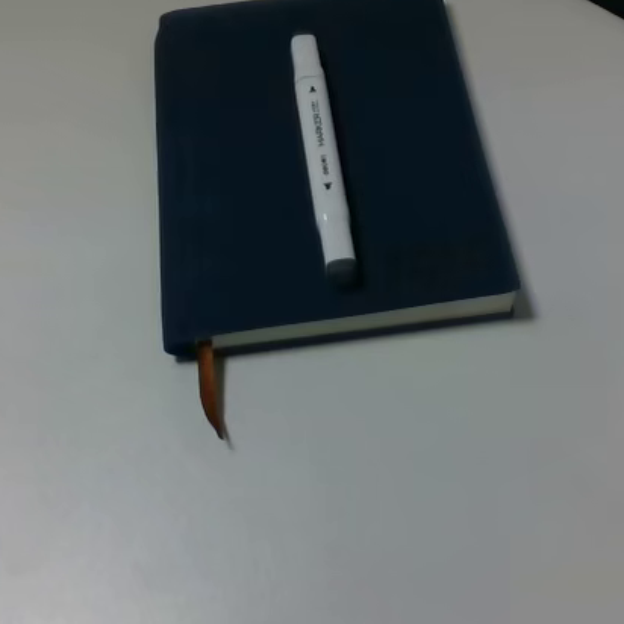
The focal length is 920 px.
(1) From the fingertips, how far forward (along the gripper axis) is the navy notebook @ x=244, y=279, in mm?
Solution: 278 mm in the pointing direction.
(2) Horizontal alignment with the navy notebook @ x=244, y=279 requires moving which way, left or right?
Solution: For the navy notebook @ x=244, y=279, it's left.
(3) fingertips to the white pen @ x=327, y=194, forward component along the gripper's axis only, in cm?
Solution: Still 29.6 cm.
